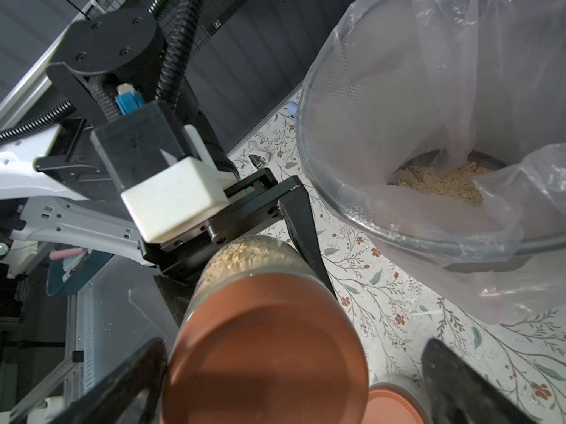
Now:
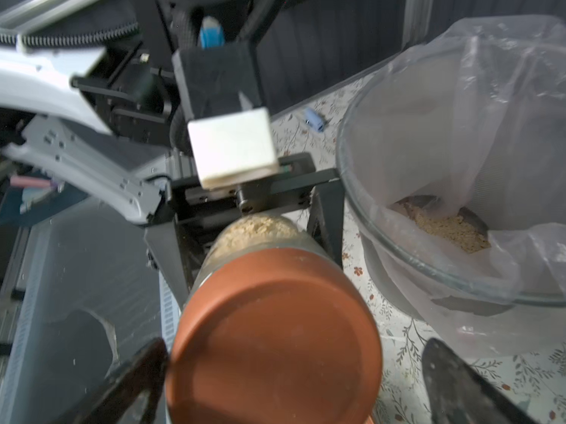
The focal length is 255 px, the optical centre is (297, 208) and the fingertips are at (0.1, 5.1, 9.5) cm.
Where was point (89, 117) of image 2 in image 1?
[62, 191]
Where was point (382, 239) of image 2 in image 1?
[357, 224]
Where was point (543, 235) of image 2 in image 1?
[537, 163]
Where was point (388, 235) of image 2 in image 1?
[363, 217]
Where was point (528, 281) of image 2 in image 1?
[539, 222]
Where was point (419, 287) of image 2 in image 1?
[422, 260]
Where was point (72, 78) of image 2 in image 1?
[35, 163]
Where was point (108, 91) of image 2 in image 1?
[68, 165]
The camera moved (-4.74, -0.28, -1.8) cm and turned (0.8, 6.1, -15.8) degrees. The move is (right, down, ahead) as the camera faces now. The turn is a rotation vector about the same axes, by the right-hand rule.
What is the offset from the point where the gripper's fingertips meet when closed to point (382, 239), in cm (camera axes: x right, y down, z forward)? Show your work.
Match in image 1: (357, 224)
Lens distortion: small
Without the rotation = (357, 224) rotated by (-0.8, -6.1, 15.8) degrees = (322, 239)
Shift in x = 322 - 382 = -60 px
Pixels from centre = 322 - 297 = 25 px
Depth = (focal length * move right - pixels from centre * move ahead) / shift = (255 * (-4.74) - 25 * (-1.8)) / (-60) = (-1208.7 - (-45)) / (-60) = -1163.7 / (-60) = 19.4 cm
Right of the camera: about 6.5 cm
Down from the camera: about 2.1 cm
From the fingertips = (right, down, depth) - fingertips = (6.5, 2.1, 19.4) - (0.1, 5.1, 9.5) = (6.4, -3.0, 9.9) cm
Would the fingertips close on that exact spot? no
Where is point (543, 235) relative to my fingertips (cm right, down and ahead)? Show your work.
Match in image 1: (537, 163)
Lens distortion: small
Without the rotation = (537, 163) rotated by (-0.8, -6.1, 15.8) degrees = (493, 228)
Shift in x = 493 - 543 = -50 px
Pixels from centre = 493 - 297 = 196 px
Depth = (focal length * move right - pixels from centre * move ahead) / shift = (255 * (-4.74) - 196 * (-1.8)) / (-50) = (-1208.7 - (-352.8)) / (-50) = -855.9 / (-50) = 17.1 cm
Right of the camera: about 16.6 cm
Down from the camera: about 1.7 cm
From the fingertips = (right, down, depth) - fingertips = (16.6, 1.7, 17.1) - (0.1, 5.1, 9.5) = (16.5, -3.4, 7.6) cm
Would the fingertips close on that exact spot? no
